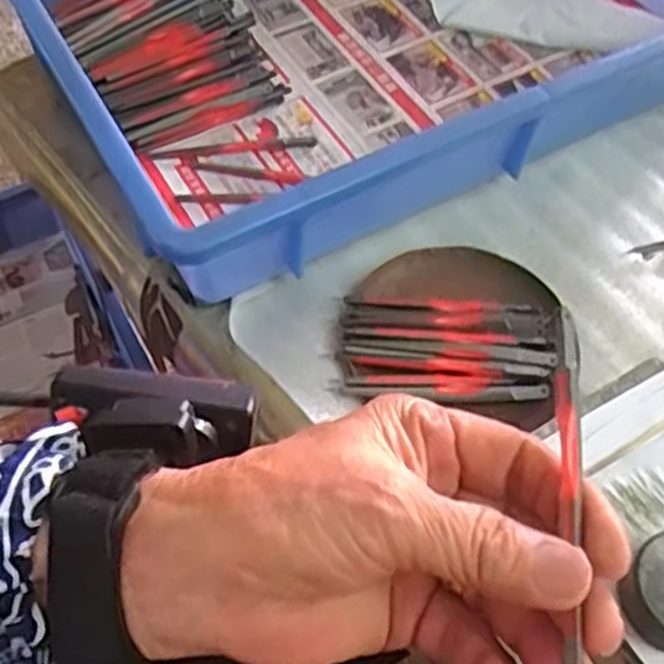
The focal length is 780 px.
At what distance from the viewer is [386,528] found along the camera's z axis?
211 millimetres

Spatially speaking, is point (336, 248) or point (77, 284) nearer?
point (336, 248)

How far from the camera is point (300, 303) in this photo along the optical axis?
0.421 metres

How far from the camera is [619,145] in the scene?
490 millimetres

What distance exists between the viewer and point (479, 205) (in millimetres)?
459

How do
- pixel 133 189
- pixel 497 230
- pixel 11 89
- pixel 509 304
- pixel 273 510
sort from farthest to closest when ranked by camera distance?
pixel 11 89 > pixel 497 230 > pixel 509 304 > pixel 133 189 > pixel 273 510

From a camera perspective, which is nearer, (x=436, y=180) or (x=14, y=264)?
(x=436, y=180)

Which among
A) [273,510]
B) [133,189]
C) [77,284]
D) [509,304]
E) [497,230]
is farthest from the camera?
[77,284]

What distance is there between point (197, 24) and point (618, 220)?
11.32 inches

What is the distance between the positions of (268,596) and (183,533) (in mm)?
29

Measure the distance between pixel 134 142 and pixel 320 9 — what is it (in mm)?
178

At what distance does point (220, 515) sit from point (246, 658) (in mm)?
44

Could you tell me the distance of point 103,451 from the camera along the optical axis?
0.807ft

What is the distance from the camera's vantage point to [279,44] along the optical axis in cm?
52.3

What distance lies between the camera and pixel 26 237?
2.516ft

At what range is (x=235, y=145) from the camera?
47.4 cm

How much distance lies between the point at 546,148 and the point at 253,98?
0.604ft

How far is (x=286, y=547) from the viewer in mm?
211

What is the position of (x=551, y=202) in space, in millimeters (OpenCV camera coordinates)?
(130, -77, 462)

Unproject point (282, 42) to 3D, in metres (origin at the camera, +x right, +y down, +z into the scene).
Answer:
(-0.035, -0.200, 0.524)

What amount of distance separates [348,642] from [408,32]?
42.6 cm

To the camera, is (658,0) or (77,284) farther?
(77,284)

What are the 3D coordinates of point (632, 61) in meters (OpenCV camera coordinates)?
(0.165, -0.149, 0.421)
